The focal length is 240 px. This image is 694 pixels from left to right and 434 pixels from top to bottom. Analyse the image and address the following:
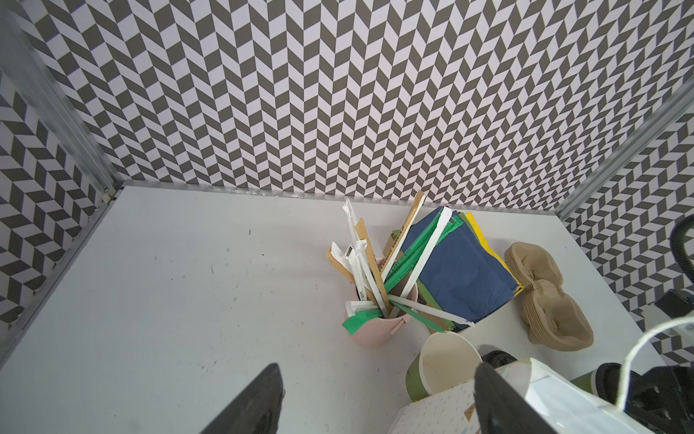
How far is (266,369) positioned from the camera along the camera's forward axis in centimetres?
8.5

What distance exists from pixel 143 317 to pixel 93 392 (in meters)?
0.089

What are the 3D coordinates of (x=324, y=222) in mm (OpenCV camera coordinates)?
(-96, -20, 543)

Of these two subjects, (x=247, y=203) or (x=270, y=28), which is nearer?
(x=270, y=28)

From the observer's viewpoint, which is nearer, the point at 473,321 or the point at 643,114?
the point at 473,321

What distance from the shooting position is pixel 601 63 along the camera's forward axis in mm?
477

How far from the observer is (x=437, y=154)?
0.571m

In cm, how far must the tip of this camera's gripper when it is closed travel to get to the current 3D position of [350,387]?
31.9

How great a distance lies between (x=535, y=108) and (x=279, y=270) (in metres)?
0.620

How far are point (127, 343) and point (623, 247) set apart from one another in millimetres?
1089

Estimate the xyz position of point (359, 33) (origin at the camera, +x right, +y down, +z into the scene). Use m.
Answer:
(-0.013, -0.293, 0.381)

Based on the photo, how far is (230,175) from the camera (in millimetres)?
526

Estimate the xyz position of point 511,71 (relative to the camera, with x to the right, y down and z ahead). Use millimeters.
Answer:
(270, -288, 460)

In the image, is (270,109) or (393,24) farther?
(270,109)

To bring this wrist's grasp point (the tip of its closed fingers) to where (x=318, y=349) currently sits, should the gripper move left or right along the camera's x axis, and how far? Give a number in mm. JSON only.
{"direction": "left", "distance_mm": 78}

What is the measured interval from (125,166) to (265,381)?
0.622 m

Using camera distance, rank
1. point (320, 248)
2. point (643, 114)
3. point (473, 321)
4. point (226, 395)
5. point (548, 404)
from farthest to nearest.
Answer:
1. point (643, 114)
2. point (320, 248)
3. point (473, 321)
4. point (226, 395)
5. point (548, 404)

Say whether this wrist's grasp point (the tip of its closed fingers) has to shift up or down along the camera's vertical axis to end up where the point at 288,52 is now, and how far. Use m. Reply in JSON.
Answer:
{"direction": "up", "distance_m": 0.318}

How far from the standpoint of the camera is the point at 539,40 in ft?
1.408

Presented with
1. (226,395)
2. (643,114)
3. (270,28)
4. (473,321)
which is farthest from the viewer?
(643,114)

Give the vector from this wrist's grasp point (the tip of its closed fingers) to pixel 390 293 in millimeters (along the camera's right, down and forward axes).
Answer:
(34, 36, 272)

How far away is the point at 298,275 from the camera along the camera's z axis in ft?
1.491

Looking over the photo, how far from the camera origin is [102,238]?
0.417m

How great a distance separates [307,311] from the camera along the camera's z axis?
16.42 inches

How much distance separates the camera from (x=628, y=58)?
0.477 metres

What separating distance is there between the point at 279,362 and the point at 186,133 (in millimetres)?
419

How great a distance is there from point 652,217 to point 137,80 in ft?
3.653
